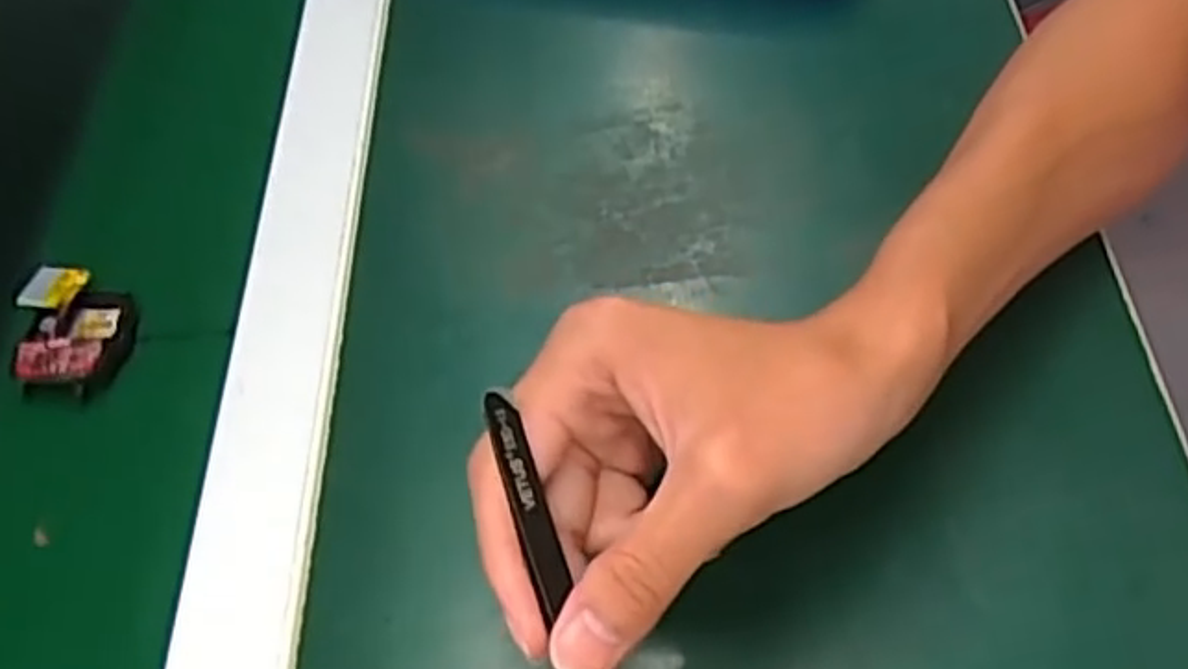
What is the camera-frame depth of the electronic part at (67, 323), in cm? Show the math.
Edge pixels: (75, 267), (75, 395)
Physical span parallel to the image plane ≈ 5.0 cm
Span in pixels = 395 - 267 = 128 px
Focal length ≈ 1050 px
Depth = focal length × physical span / span in pixels = 1050 × 5.0 / 128 = 41.0 cm
